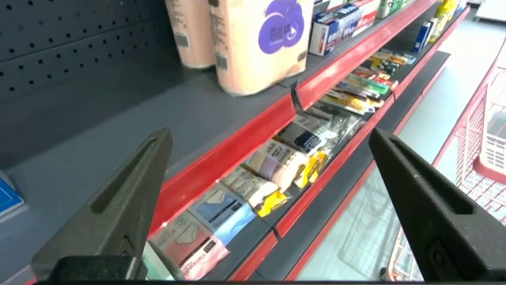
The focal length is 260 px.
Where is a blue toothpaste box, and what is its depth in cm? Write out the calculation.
Location: (220, 209)
Edges: (208, 227), (237, 195)
Apparent size = √((237 - 208)² + (227 - 195)²) = 43 px
True size ≈ 11.6 cm
Depth = focal length × true size / apparent size = 260 × 11.6 / 43 = 70.1 cm
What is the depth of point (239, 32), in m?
0.314
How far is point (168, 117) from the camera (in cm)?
35.0
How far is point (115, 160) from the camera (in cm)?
30.0
